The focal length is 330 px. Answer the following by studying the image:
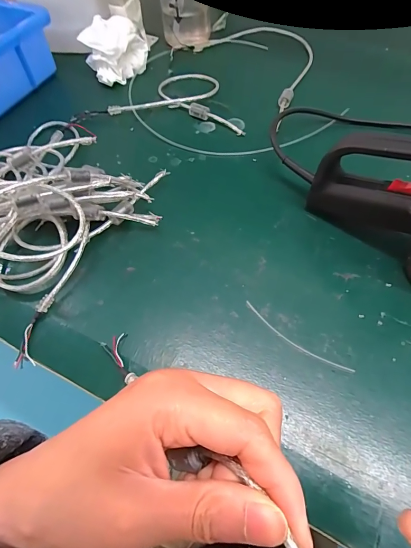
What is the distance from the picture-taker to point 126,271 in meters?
0.336

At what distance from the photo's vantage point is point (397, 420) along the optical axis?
0.261m

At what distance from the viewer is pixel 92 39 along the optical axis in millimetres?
457

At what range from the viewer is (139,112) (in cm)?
44.7

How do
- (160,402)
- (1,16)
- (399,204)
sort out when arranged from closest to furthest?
(160,402)
(399,204)
(1,16)

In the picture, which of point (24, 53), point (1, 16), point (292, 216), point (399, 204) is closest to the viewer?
point (399, 204)

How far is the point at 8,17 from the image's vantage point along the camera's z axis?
0.484 meters

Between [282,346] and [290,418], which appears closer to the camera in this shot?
[290,418]

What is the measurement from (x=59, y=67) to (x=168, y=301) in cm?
43.2

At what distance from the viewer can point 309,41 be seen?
51.8 cm

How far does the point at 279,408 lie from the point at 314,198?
0.255 meters

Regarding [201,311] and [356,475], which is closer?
[356,475]

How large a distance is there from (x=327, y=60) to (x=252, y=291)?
41.5 cm

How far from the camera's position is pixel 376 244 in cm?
34.2

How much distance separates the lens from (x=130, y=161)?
41.3 cm

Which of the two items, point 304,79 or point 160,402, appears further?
point 304,79

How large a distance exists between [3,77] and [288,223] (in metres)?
0.413

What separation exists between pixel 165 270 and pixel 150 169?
0.147 meters

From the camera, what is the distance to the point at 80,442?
0.126 metres

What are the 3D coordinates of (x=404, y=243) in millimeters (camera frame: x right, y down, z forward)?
(199, -30, 332)

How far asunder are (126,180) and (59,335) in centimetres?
17.6

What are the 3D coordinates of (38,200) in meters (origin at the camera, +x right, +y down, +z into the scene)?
(-0.156, -0.068, 0.309)

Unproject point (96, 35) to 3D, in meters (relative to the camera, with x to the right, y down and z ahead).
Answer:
(-0.150, -0.330, 0.457)
